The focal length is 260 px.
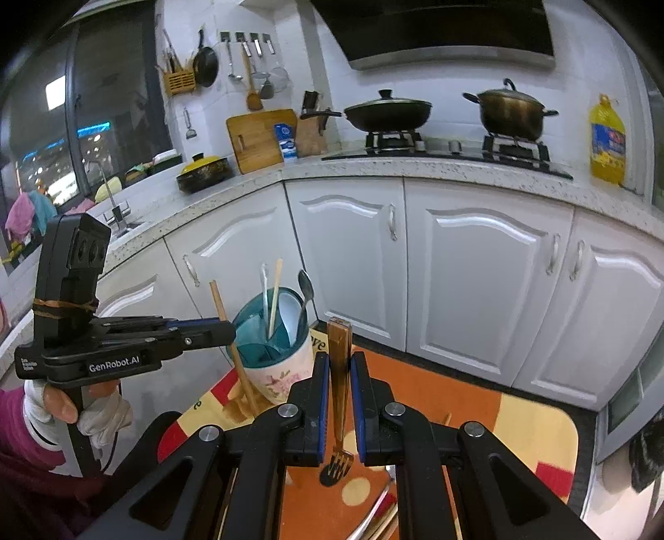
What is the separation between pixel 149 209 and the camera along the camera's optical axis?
2.929 feet

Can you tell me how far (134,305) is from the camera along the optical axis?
0.536 meters

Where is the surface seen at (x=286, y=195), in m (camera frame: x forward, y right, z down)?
(0.871, -0.170, -0.360)

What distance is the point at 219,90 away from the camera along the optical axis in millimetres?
790

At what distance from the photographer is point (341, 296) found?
1.020m

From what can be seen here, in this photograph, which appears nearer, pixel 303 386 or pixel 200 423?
pixel 303 386

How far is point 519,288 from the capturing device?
542mm

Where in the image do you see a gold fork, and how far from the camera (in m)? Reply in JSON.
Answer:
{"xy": [339, 374], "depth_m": 0.114}

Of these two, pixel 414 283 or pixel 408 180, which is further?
pixel 414 283

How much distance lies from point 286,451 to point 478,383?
0.960 metres

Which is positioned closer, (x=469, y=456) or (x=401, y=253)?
(x=469, y=456)

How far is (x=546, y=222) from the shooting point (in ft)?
1.358

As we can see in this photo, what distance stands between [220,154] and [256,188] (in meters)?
0.541

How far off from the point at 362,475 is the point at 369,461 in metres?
0.260

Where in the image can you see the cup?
(274, 357)

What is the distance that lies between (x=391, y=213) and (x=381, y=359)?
425mm

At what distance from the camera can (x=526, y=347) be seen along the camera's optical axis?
0.608 meters

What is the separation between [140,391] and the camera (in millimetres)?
576

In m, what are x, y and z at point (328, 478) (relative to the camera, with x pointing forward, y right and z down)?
(0.261, -0.006, 0.228)
